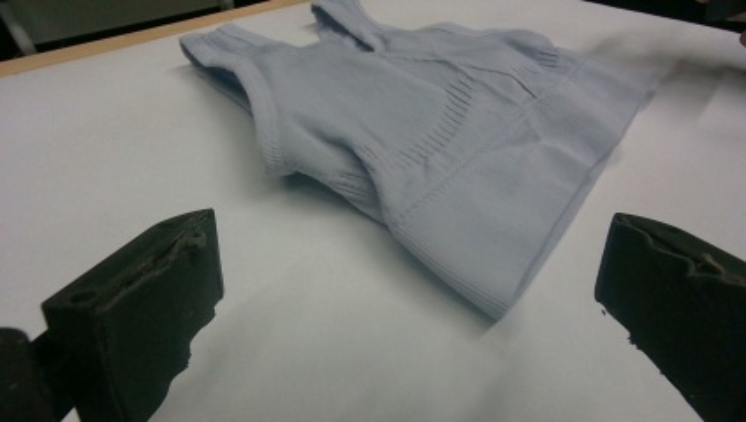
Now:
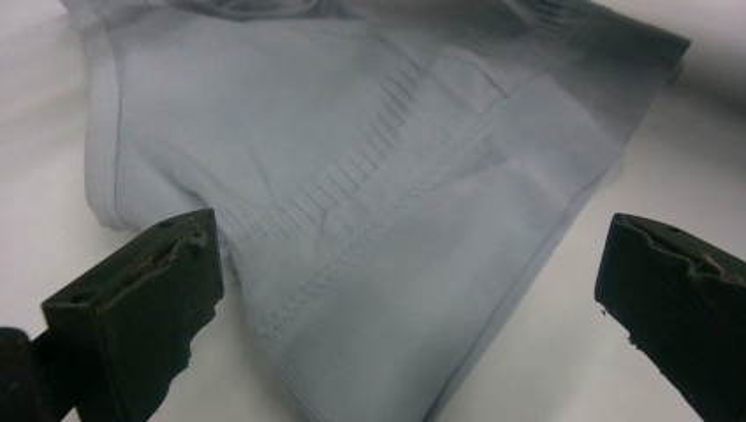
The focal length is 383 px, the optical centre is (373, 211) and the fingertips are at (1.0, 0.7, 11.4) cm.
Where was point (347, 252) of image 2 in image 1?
[446, 181]
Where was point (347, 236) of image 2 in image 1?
[445, 171]
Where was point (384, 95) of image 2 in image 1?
[449, 96]
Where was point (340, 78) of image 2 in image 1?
[416, 85]
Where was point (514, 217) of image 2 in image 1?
[553, 173]
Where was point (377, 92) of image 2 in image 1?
[444, 94]
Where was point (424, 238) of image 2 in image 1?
[495, 179]
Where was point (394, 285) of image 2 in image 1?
[481, 205]
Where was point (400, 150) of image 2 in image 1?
[468, 126]
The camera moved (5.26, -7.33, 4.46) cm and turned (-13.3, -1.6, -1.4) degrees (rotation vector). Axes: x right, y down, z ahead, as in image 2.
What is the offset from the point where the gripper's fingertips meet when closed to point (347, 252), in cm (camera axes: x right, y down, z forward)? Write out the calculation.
Match in image 1: (446, 181)
Lens distortion: small
Corrected for the turn = (446, 181) rotated by (13.3, 1.6, 1.4) degrees = (463, 90)
Disparity in y = 90 - 252 = -162 px
Pixels from centre = 90 - 211 = -121 px
Depth = (focal length * move down - pixels from centre * move ahead) / disparity = (383 * (-7.33) - (-121) * 4.46) / (-162) = (-2807.39 - (-539.66)) / (-162) = -2267.73 / (-162) = 14.0 cm
Right of the camera = (x - centre x) * depth / focal length = (347 - 373) * 14.0 / 383 = -1.0 cm
Down from the camera = (y - centre y) * depth / focal length = (252 - 211) * 14.0 / 383 = 1.5 cm
Offset = (right, down, depth) - fingertips = (-1.0, 1.5, 14.0) - (1.0, 0.7, 11.4) = (-2.0, 0.8, 2.6) cm
Would closing now pinch that exact spot? no
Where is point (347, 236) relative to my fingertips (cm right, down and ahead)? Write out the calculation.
Match in image 1: (445, 171)
Lens distortion: small
Corrected for the turn = (445, 171) rotated by (13.3, 1.6, 1.4) degrees = (462, 79)
Disparity in y = 79 - 236 = -157 px
Pixels from centre = 79 - 211 = -132 px
Depth = (focal length * move down - pixels from centre * move ahead) / disparity = (383 * (-7.33) - (-132) * 4.46) / (-157) = (-2807.39 - (-588.72)) / (-157) = -2218.67 / (-157) = 14.1 cm
Right of the camera = (x - centre x) * depth / focal length = (347 - 373) * 14.1 / 383 = -1.0 cm
Down from the camera = (y - centre y) * depth / focal length = (236 - 211) * 14.1 / 383 = 0.9 cm
Offset = (right, down, depth) - fingertips = (-1.0, 0.9, 14.1) - (1.0, 0.7, 11.4) = (-2.0, 0.2, 2.7) cm
Would closing now pinch that exact spot? no
